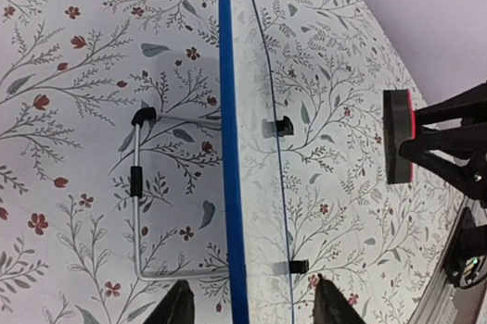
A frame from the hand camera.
- TCP to the eraser near (400,136) along tool axis (mm): 110
- the eraser near (400,136) lateral position vs fingertips (mm; count right as positive): +95
